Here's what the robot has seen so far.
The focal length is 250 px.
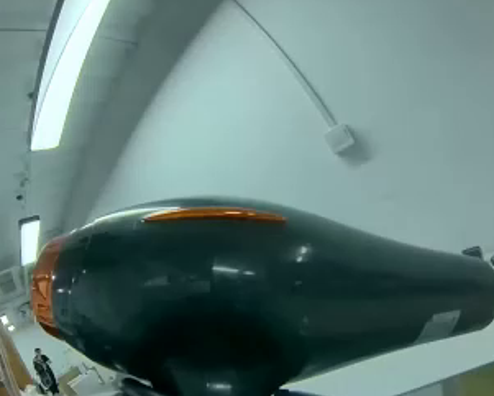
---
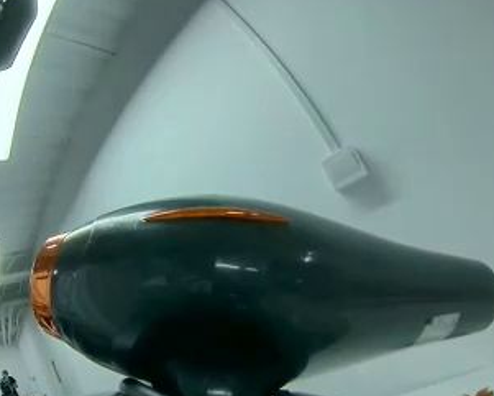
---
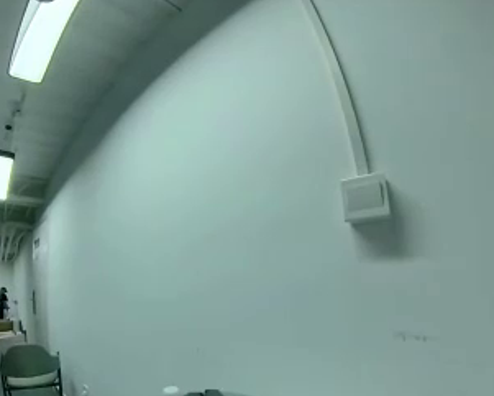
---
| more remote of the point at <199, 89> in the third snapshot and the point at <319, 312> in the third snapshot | point at <199, 89> in the third snapshot |
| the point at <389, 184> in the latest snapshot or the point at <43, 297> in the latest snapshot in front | point at <389, 184> in the latest snapshot |
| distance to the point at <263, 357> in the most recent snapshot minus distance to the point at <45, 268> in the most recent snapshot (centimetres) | -152 |
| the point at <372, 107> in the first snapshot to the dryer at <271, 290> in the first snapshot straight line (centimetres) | 98 |
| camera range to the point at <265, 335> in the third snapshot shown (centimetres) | 55 |
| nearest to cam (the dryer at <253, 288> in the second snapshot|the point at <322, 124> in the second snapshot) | dryer at <253, 288> in the second snapshot |
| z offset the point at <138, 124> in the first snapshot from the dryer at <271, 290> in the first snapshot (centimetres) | 147 |
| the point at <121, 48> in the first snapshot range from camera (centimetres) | 143 |
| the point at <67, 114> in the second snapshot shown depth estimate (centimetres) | 138 |
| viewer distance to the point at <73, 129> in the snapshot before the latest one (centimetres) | 149 |
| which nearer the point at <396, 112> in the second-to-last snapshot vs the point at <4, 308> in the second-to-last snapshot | point at <396, 112> in the second-to-last snapshot |
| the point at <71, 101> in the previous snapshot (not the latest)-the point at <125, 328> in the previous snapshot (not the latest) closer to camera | point at <125, 328> in the previous snapshot (not the latest) |
